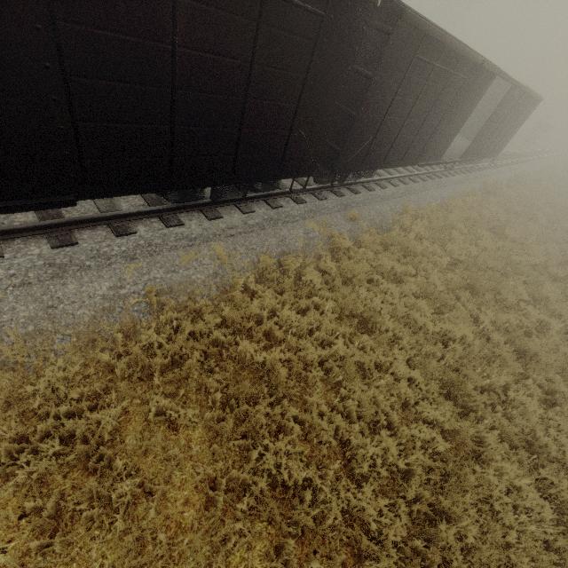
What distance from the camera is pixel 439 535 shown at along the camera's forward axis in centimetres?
396

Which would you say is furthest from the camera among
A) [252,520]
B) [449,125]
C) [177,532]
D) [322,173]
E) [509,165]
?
[509,165]

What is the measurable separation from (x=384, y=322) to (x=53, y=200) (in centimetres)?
680

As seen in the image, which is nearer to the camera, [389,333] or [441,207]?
[389,333]

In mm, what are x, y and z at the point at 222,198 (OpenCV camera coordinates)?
(-1604, -2228, 7387)

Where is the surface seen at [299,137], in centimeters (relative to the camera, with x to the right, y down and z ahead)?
(36, -336, 649)

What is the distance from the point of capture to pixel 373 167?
962 cm

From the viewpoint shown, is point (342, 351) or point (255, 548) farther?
point (342, 351)

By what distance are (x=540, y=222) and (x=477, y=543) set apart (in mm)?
19779

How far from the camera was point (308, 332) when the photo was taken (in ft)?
20.5

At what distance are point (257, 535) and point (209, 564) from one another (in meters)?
0.63

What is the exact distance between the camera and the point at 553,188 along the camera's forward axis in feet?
85.9

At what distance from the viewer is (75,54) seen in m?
3.31

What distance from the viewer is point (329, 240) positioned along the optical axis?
8438 millimetres

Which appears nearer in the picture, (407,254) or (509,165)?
(407,254)

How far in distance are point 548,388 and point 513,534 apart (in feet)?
14.0

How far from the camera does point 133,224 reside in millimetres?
6074

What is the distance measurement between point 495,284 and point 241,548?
10.6 metres

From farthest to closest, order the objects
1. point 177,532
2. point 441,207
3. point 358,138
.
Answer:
point 441,207
point 358,138
point 177,532

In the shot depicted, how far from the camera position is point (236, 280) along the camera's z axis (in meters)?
6.09

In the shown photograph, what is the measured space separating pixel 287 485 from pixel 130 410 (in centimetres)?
258

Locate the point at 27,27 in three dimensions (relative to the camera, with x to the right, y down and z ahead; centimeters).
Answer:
(-265, -266, 294)

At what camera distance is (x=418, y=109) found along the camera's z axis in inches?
353
